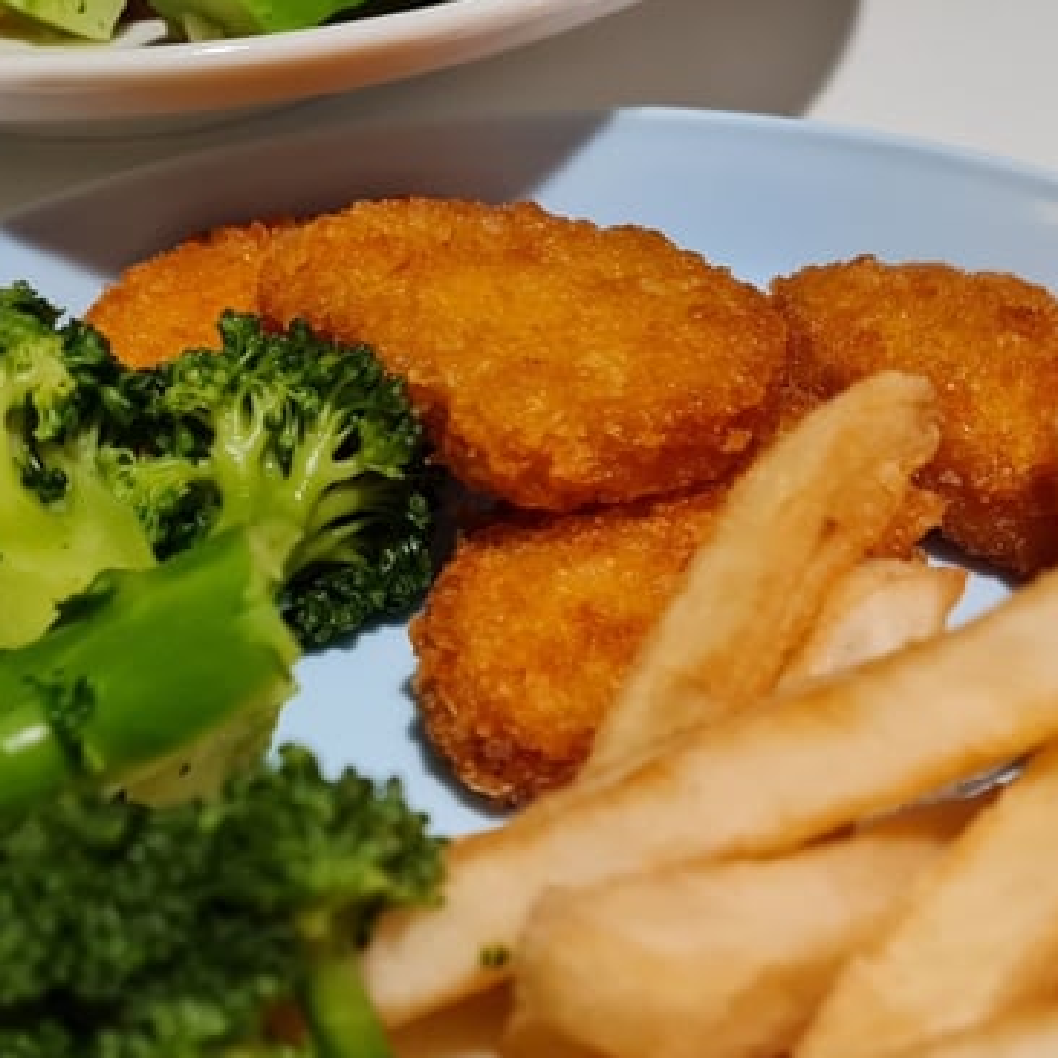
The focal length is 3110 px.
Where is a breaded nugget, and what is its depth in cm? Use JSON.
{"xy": [544, 342], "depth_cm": 30.9}
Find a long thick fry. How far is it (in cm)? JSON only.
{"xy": [828, 747], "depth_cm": 24.1}
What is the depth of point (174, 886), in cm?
24.0
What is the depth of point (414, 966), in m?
0.248
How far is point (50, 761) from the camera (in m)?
0.264
